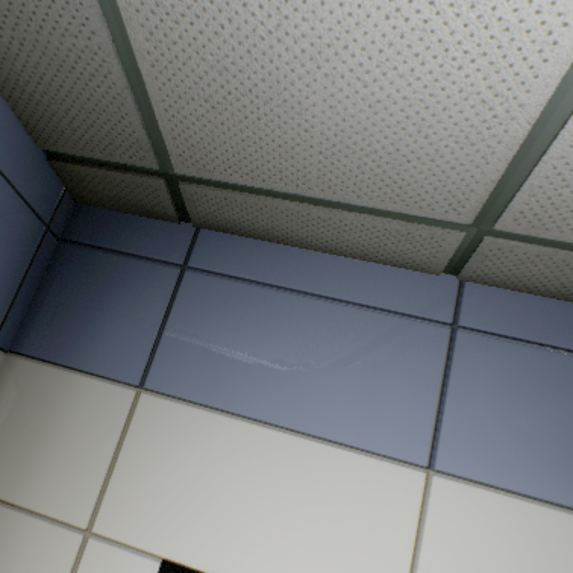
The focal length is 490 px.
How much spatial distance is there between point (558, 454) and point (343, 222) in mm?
985

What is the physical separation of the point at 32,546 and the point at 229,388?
83 centimetres

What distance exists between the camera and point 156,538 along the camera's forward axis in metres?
1.44

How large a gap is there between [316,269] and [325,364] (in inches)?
14.6

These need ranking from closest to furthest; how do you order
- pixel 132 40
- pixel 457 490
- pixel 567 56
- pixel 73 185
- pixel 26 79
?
pixel 567 56
pixel 132 40
pixel 26 79
pixel 457 490
pixel 73 185

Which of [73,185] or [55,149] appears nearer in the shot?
[55,149]

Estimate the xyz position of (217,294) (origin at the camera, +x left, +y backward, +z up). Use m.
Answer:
(0.27, -1.81, -0.04)

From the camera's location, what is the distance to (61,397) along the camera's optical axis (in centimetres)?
164

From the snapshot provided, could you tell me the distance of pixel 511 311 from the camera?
177 centimetres

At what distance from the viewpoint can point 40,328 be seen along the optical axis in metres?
1.76

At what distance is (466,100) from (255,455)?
1144 mm

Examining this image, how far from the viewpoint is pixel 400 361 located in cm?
170

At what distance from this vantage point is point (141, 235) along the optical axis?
75.9 inches

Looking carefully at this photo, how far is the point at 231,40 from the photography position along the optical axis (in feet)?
3.76

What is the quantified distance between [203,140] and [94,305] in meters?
0.78

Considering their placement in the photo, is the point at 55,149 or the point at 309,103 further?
the point at 55,149

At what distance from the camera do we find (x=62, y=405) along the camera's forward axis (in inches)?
64.0

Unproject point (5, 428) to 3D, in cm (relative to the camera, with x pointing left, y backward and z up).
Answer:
(101, -159, -51)

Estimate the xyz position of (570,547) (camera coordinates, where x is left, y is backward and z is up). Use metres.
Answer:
(-0.82, -1.45, -0.77)

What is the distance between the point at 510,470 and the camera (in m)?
1.54

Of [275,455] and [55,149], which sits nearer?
[275,455]

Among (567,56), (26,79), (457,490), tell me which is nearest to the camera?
(567,56)

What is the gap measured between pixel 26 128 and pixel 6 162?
0.47 ft
